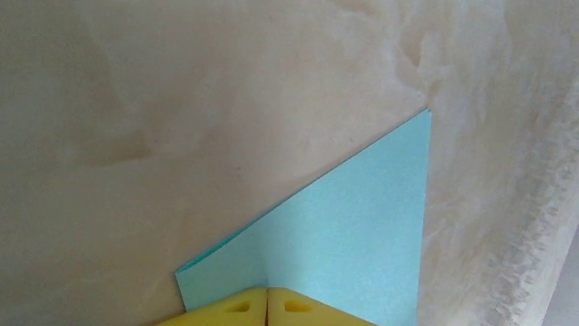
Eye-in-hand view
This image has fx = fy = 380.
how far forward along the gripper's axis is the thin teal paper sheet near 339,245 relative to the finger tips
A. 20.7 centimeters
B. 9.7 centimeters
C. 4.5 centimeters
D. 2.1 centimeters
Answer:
D.
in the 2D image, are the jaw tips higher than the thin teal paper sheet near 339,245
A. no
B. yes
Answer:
A.
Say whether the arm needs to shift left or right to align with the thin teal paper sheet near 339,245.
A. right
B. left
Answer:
A.
